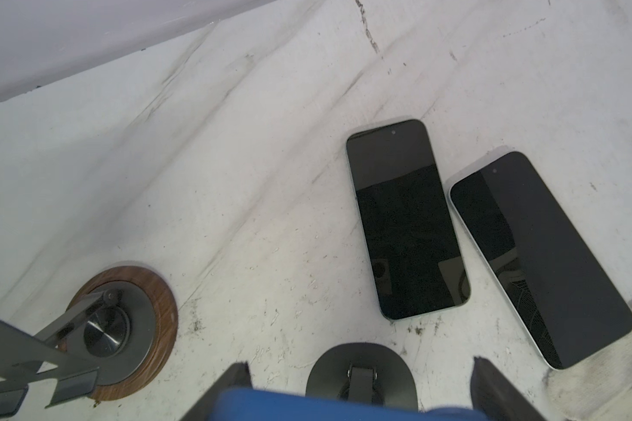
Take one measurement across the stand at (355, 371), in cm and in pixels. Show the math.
Actual size ≈ 7.6 cm
Endpoints: (313, 366), (413, 379)
Size in pixels = √((413 - 313)² + (379 - 366)²) = 101 px
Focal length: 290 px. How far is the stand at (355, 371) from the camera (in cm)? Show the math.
Depth = focal length · actual size / size in pixels = 290 · 7.6 / 101 = 21.8 cm
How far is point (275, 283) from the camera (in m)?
0.236
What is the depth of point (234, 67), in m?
0.281
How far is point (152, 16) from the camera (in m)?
0.300
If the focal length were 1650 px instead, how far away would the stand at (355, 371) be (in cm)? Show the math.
Depth = focal length · actual size / size in pixels = 1650 · 7.6 / 101 = 124.2 cm
